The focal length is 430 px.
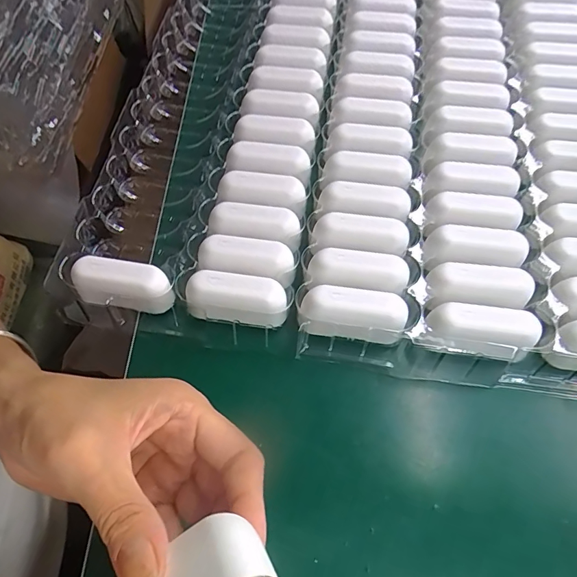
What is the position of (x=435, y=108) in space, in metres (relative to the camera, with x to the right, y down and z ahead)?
(0.111, -0.134, 0.374)

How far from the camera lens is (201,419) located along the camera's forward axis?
0.174m

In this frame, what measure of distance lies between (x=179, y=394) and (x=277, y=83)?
0.291m

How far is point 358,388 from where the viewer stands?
27.8cm

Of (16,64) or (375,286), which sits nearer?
(375,286)

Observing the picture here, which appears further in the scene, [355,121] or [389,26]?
[389,26]

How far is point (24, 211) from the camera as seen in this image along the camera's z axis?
905mm

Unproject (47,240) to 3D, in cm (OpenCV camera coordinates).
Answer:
(-54.2, -10.0, 94.0)

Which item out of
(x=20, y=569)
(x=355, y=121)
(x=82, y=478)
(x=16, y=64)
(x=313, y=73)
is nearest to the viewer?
(x=82, y=478)

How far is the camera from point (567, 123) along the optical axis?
0.362 metres

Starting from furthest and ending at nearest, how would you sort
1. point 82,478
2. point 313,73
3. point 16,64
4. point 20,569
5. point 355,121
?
point 16,64 > point 313,73 > point 355,121 > point 20,569 > point 82,478

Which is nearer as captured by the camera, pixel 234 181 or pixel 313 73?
pixel 234 181

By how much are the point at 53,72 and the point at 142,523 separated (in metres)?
0.938

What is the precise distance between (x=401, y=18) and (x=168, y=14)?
8.17 inches

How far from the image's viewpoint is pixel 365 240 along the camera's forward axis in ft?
0.952

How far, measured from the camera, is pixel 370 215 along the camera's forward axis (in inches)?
11.99

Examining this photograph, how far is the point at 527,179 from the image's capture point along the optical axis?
1.099 feet

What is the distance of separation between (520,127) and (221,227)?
240 millimetres

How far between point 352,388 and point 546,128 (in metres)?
0.249

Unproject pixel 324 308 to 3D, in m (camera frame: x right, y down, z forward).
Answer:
(0.020, 0.015, 0.257)

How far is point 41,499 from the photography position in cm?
27.4

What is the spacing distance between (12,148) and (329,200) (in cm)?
75.4

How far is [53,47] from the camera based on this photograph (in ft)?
2.737
